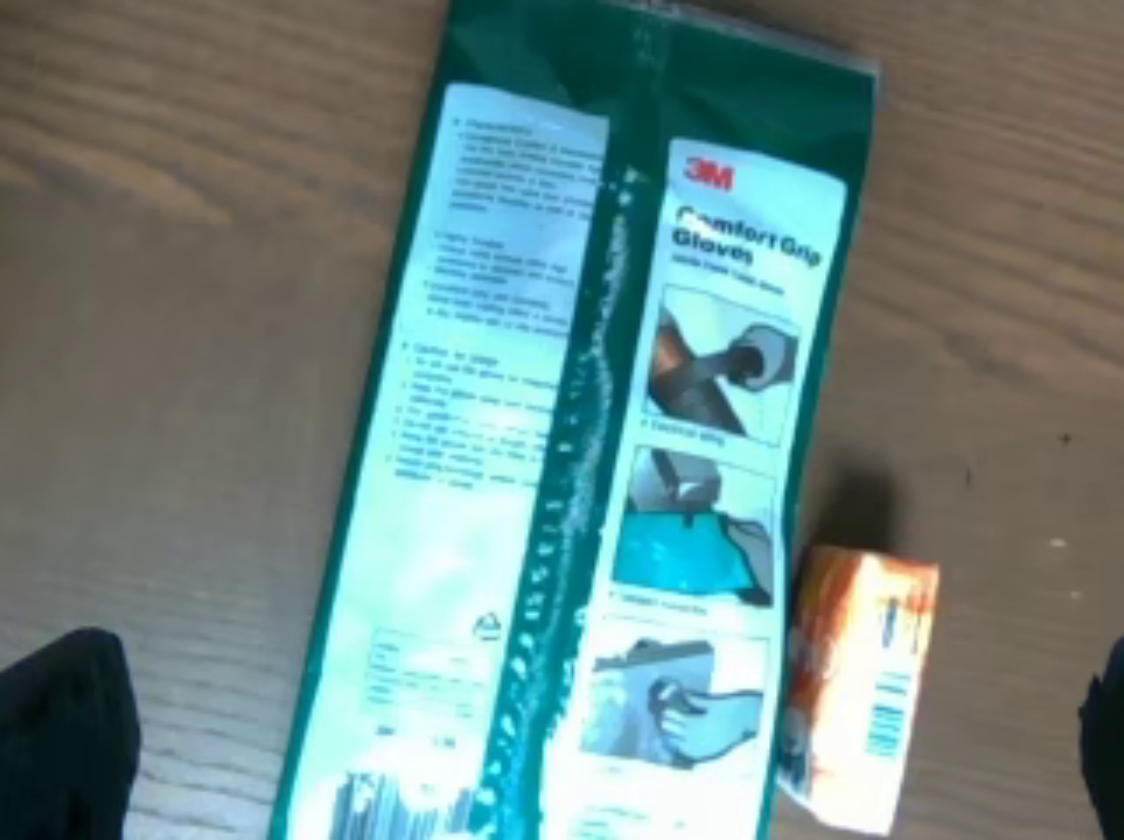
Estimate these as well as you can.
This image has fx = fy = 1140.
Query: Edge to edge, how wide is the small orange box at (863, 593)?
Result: That'd be about 0.035 m.
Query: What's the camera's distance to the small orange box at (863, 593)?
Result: About 0.323 m.
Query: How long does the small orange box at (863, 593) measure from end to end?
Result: 0.075 m or so.
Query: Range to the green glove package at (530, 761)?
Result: Roughly 0.311 m from the viewpoint.
